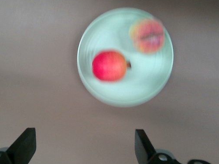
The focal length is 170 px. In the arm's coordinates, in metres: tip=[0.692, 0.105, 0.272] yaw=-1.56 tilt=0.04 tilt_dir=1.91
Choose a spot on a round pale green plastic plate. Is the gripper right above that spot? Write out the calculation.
Round pale green plastic plate: pixel (101, 90)
Spot straight below the gripper: (96, 81)
Offset right in the image ≈ 0.011 m
Offset up in the image ≈ -0.023 m
Image right, in the arm's axes = (cos(yaw), sin(yaw)) = (cos(-1.56), sin(-1.56)) = (0.011, -1.000)
Image up, in the arm's axes = (-sin(yaw), cos(yaw)) = (1.000, 0.011)
Move = offset right × image right + offset up × image up = 0.011 × (0.011, -1.000) + (-0.023) × (1.000, 0.011) = (-0.023, -0.011) m
New position = tip + move = (0.692, 0.105) + (-0.023, -0.011) = (0.669, 0.094) m
Distance to move = √((-0.023)² + (-0.011)²) = 0.025 m
Lined up (within 0.02 m)? 0.025 ≥ 0.02, so no
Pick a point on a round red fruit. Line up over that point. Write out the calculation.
Round red fruit: pixel (108, 65)
Spot straight below the gripper: (96, 81)
Offset right in the image ≈ 0.027 m
Offset up in the image ≈ 0.045 m
Image right, in the arm's axes = (cos(yaw), sin(yaw)) = (cos(-1.56), sin(-1.56)) = (0.011, -1.000)
Image up, in the arm's axes = (-sin(yaw), cos(yaw)) = (1.000, 0.011)
Move = offset right × image right + offset up × image up = 0.027 × (0.011, -1.000) + 0.045 × (1.000, 0.011) = (0.045, -0.027) m
New position = tip + move = (0.692, 0.105) + (0.045, -0.027) = (0.737, 0.078) m
Distance to move = √(0.045² + (-0.027)²) = 0.052 m
Already lined up (within 0.02 m)? 0.052 ≥ 0.02, so no
